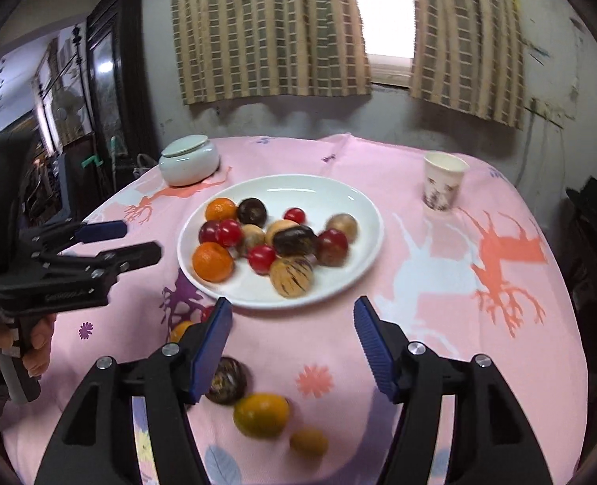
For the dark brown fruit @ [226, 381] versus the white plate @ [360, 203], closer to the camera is the dark brown fruit.
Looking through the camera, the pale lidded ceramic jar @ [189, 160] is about 43.6 centimetres away.
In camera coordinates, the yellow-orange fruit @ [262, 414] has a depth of 13.4 centimetres.
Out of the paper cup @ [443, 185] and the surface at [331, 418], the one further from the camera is the paper cup @ [443, 185].
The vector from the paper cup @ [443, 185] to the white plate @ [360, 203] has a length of 12.7 centimetres.
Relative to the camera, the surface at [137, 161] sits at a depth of 108.4 centimetres.
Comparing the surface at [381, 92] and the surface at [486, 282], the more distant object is the surface at [381, 92].
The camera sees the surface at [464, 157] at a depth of 46.1 centimetres.
